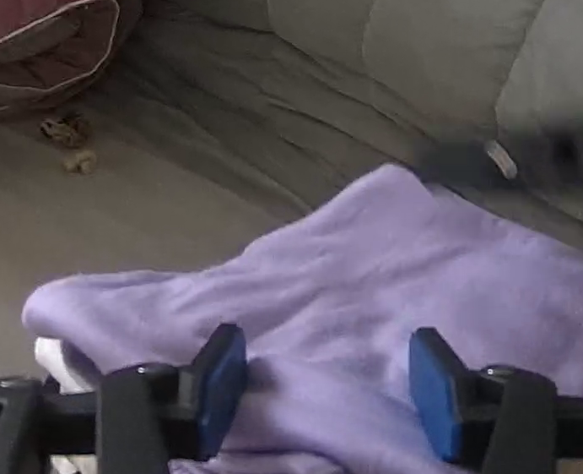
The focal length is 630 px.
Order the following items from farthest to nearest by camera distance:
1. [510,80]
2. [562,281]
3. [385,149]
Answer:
[385,149] > [510,80] > [562,281]

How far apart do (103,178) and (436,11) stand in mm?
349

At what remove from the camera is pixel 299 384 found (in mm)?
143

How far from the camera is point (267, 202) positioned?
574 millimetres

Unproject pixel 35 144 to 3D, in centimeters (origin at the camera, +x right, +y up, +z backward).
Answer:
(-28.7, 9.9, -66.0)

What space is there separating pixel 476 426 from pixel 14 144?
661 millimetres

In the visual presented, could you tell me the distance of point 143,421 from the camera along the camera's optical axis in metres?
0.086

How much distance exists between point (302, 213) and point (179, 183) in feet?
0.441

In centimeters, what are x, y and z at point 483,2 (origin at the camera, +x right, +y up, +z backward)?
(14.9, 18.2, -45.4)

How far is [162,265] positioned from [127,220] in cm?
7.7

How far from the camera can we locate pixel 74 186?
22.84 inches

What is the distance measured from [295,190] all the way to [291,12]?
17.4cm

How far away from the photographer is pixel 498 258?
197 mm

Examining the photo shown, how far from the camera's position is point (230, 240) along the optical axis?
1.722 feet

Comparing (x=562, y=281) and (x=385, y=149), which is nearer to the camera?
(x=562, y=281)

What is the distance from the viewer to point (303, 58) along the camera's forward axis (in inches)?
22.91

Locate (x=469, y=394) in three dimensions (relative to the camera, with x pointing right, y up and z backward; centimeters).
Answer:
(3.0, -2.7, -10.4)

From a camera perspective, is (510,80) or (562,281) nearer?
(562,281)

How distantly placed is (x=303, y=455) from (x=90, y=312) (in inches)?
2.95

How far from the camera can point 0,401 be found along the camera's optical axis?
88 mm

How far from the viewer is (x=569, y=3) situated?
0.410 meters

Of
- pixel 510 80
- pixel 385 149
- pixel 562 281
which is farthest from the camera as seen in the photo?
pixel 385 149
